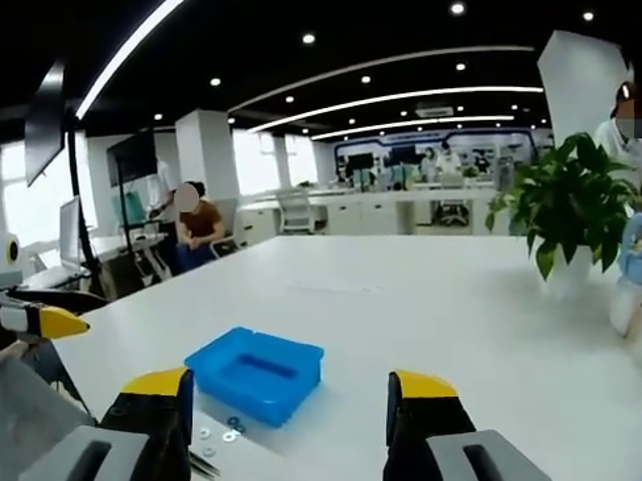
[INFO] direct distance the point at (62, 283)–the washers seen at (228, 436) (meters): 0.739
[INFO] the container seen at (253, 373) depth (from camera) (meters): 0.380
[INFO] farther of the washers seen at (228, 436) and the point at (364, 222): point at (364, 222)
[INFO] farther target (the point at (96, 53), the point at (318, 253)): point at (96, 53)
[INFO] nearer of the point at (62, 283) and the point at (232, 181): point at (62, 283)
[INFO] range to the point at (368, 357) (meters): 0.406
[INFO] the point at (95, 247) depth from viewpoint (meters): 2.059
